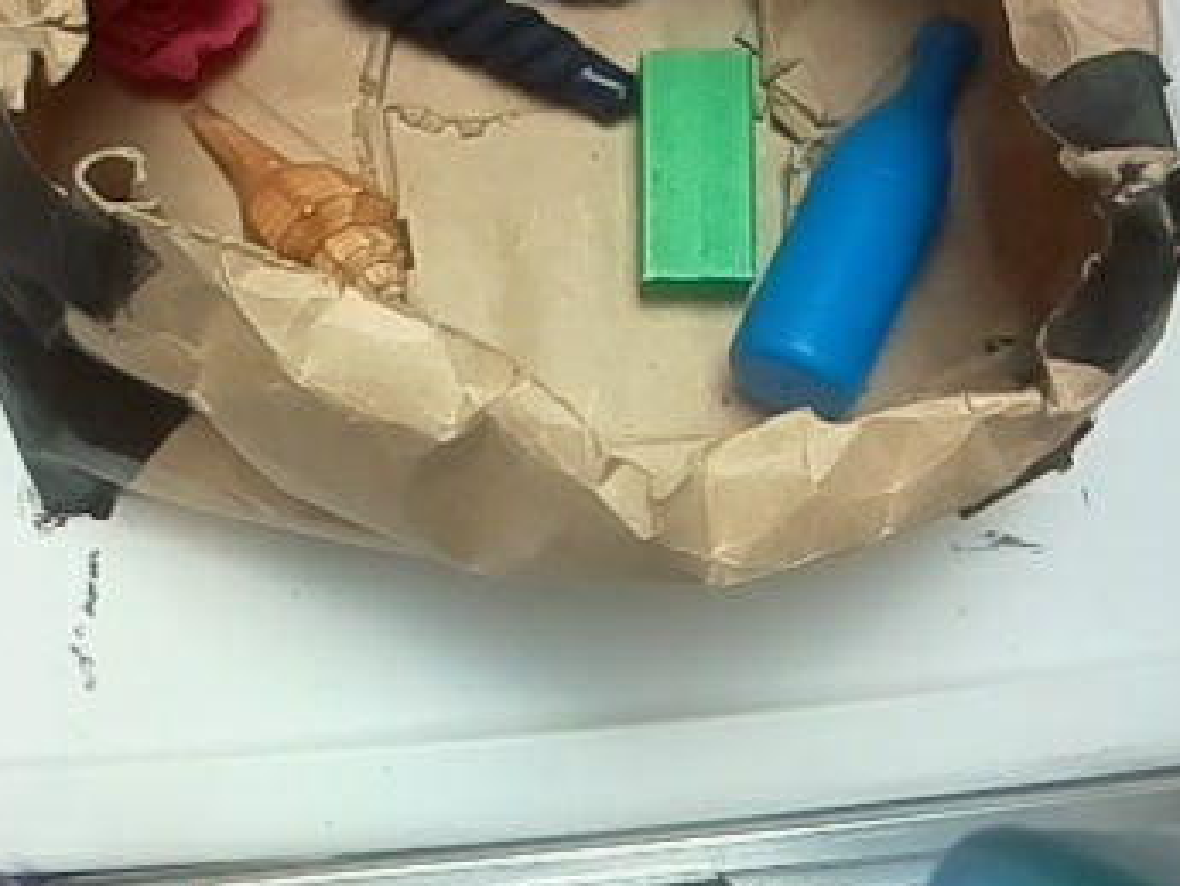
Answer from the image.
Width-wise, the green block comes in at 0.03 m.
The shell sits 0.27 m from the camera.
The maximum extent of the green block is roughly 0.06 m.
